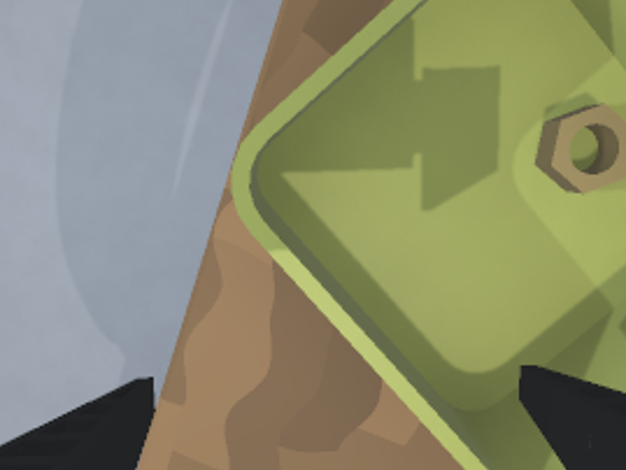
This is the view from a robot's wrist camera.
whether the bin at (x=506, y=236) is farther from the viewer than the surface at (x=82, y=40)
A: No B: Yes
A: No
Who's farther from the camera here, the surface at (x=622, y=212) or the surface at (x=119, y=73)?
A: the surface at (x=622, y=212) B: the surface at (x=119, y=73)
B: the surface at (x=119, y=73)
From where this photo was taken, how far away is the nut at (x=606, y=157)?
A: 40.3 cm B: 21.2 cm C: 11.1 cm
B: 21.2 cm
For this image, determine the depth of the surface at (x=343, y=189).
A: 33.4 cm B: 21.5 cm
B: 21.5 cm
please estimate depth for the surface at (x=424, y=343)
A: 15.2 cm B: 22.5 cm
B: 22.5 cm
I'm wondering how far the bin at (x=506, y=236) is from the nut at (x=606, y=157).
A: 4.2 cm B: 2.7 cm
A: 4.2 cm
